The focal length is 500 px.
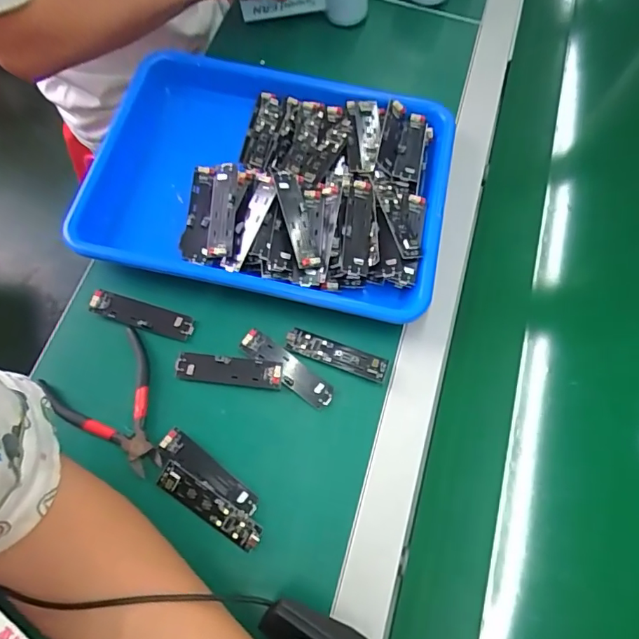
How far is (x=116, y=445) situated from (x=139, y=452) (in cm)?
2.0

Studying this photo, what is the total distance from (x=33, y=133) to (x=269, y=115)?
1452mm

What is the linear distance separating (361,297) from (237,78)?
0.27m

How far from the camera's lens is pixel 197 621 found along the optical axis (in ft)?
1.00

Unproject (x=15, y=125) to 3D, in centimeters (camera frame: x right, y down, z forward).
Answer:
(-98.1, -62.5, 160.4)

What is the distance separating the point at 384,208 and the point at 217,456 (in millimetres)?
264

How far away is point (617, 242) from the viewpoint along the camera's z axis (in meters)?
1.17

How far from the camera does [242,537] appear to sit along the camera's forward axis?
38.2 centimetres

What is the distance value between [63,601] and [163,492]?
4.25 inches

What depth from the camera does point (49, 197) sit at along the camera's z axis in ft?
4.93

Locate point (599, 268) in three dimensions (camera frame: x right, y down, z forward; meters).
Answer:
(0.697, -0.126, 1.239)

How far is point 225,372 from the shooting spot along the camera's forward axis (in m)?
0.43

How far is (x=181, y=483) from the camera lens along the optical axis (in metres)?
0.39

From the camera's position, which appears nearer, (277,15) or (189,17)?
(277,15)

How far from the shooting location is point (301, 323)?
44.9cm

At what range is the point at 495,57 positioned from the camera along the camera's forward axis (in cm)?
78.5

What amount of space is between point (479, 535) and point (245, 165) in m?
0.72

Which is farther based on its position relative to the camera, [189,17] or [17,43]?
[189,17]

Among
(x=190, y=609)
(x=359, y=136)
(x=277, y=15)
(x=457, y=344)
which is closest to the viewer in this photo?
(x=190, y=609)

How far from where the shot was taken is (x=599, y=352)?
135.1 centimetres

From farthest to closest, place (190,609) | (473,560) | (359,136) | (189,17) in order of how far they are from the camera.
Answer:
(473,560) → (189,17) → (359,136) → (190,609)

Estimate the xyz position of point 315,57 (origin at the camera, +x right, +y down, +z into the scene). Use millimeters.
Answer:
(-5, -332, 631)

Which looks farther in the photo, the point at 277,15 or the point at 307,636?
the point at 277,15
